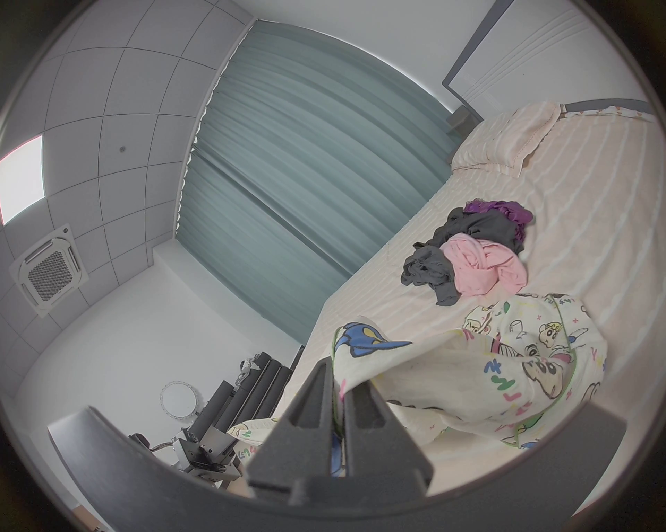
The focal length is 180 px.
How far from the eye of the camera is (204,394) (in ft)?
5.622

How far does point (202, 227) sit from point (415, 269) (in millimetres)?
2737

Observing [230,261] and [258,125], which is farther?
[230,261]

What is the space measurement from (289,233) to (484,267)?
1782mm

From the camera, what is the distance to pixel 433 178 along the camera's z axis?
1.296 metres

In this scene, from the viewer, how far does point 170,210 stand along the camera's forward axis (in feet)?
6.694

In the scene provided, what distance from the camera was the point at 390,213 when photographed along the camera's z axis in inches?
59.94

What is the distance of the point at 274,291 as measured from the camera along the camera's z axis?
92.51 inches

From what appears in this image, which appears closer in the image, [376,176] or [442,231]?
[442,231]

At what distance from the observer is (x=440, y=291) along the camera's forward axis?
45.2 cm

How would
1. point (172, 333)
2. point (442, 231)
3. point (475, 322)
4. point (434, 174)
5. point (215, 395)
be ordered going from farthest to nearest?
point (172, 333), point (215, 395), point (434, 174), point (442, 231), point (475, 322)

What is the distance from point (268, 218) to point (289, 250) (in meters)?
0.421

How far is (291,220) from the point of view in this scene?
1795 mm

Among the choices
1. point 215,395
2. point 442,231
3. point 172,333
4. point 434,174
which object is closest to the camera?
point 442,231

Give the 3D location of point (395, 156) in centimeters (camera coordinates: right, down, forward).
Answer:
(52.7, -90.5, 129.8)

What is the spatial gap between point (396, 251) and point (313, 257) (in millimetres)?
1084

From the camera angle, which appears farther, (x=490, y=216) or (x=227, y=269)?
(x=227, y=269)

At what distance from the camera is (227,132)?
1493 millimetres

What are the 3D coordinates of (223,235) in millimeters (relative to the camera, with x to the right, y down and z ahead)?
(-1431, -409, 2133)

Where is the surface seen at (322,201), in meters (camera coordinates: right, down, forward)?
(-0.089, -0.602, 1.627)

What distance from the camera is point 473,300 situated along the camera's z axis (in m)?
0.357

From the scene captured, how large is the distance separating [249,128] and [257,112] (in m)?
0.179

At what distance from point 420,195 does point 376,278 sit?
2.997 ft
